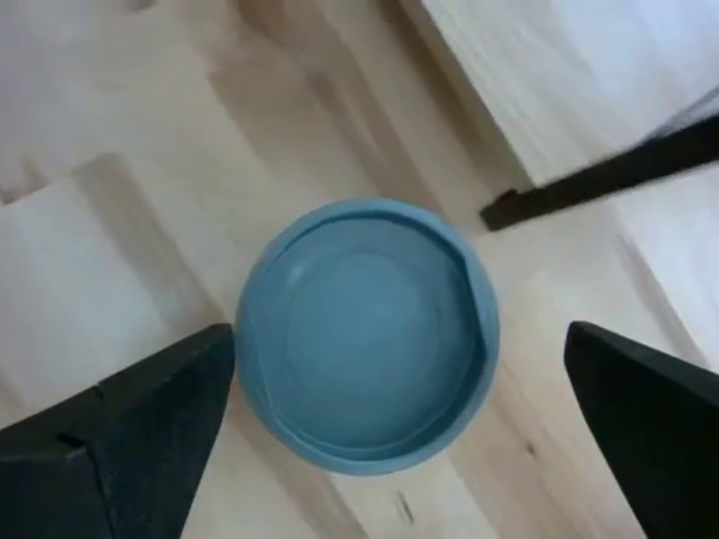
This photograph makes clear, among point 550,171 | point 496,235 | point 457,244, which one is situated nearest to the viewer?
point 457,244

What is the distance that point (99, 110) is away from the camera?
0.619 ft

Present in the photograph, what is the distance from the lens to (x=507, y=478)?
202 millimetres

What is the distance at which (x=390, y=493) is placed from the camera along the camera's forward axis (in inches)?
7.60

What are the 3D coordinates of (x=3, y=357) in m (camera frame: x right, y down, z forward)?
(-0.126, 0.031, 0.174)

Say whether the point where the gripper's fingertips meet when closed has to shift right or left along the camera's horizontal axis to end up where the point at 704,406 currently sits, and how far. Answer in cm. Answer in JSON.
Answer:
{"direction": "right", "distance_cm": 3.7}

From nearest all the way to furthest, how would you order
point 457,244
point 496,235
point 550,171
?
point 457,244 → point 550,171 → point 496,235

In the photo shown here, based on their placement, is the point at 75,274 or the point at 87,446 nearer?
the point at 87,446

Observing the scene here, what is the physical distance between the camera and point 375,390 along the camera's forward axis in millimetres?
114

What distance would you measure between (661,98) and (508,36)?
63mm

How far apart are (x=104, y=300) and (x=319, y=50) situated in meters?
0.132

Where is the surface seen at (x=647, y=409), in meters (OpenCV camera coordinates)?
(0.048, 0.023, 0.080)

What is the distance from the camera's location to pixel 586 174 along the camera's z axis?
0.462ft

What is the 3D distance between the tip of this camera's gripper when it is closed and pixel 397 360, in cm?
0.8

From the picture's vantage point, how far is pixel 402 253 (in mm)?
117

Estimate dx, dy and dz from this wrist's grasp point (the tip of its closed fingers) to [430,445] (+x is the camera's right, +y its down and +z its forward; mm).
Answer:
(5, 22, 4)

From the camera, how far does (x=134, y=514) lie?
0.070 metres

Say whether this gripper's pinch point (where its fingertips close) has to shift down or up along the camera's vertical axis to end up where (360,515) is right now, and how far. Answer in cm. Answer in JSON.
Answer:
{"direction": "down", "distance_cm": 7.8}

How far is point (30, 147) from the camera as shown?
0.183 m

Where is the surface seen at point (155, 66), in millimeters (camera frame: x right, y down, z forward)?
(-81, -81, 194)

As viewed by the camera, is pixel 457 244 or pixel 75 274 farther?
pixel 75 274

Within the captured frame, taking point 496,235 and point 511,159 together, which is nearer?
point 511,159

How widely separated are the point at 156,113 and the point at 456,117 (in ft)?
0.407

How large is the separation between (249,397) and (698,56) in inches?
8.09

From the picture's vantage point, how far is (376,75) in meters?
0.210

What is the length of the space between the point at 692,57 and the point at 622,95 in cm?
3.7
